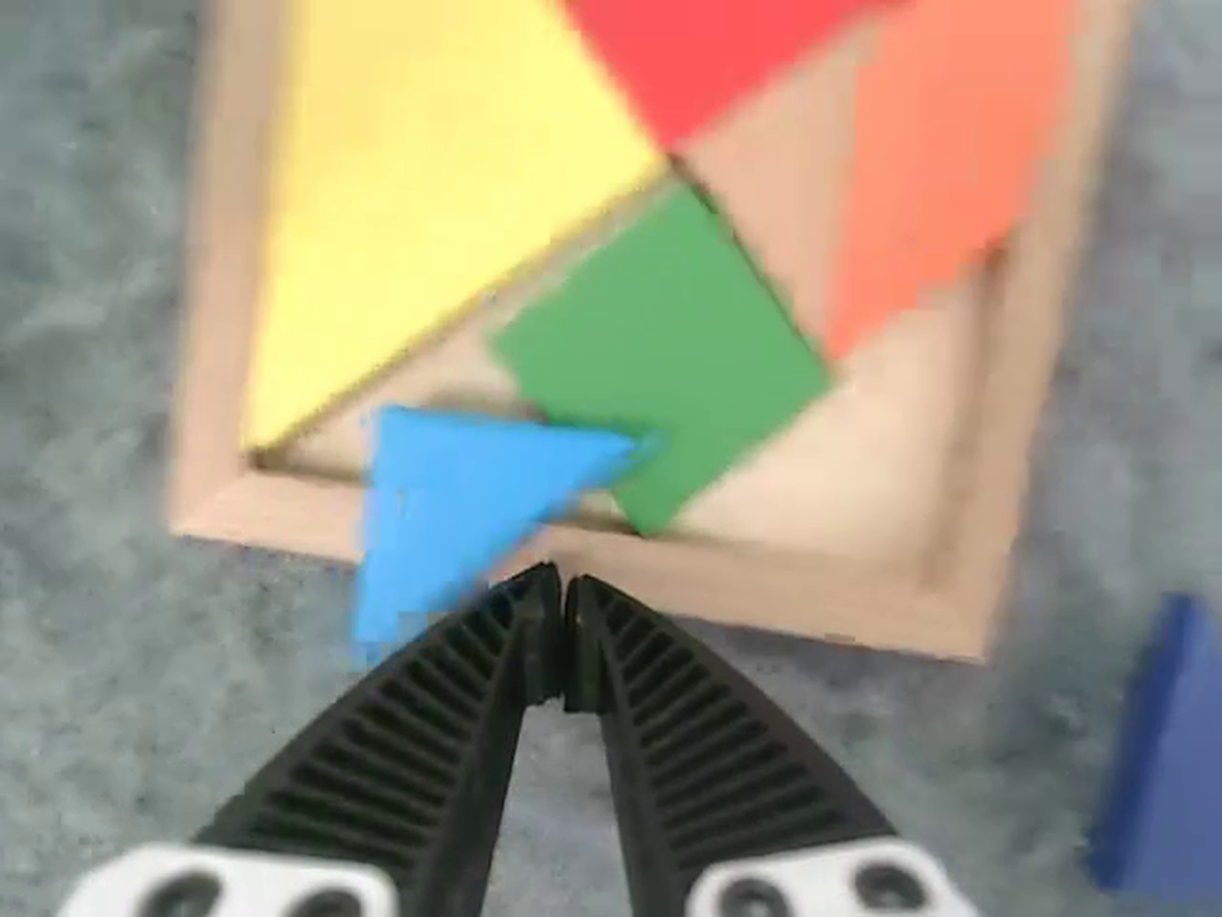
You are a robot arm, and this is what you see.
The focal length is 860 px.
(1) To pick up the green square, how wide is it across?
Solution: It measures about 34 mm.
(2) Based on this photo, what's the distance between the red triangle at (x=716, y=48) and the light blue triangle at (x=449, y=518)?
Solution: It's about 77 mm.
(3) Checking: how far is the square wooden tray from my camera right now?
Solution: The depth is 133 mm.
